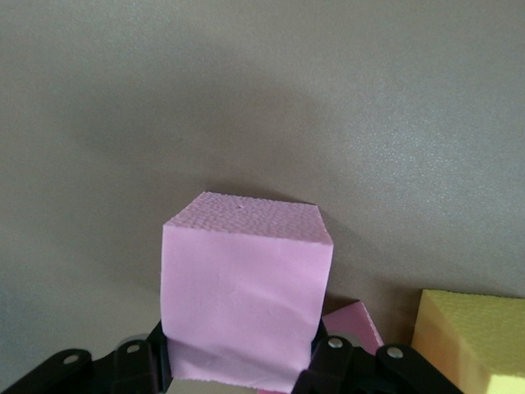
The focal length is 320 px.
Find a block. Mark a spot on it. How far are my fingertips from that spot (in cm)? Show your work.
Where the fingertips would meet: pixel (243, 313), depth ≈ 16.4 cm
Block: pixel (247, 260), depth ≈ 11.3 cm
Forward = object depth - fingertip depth = 11.3 - 16.4 = -5.1 cm
Right of the fingertips ≈ 0.5 cm
Down from the fingertips ≈ -3.8 cm
Total distance = sqrt(forward^2 + right^2 + down^2) = sqrt((-5.1)^2 + 0.5^2 + (-3.8)^2) = 6.4 cm
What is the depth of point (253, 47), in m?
0.149
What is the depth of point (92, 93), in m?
0.159
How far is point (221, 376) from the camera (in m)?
0.124
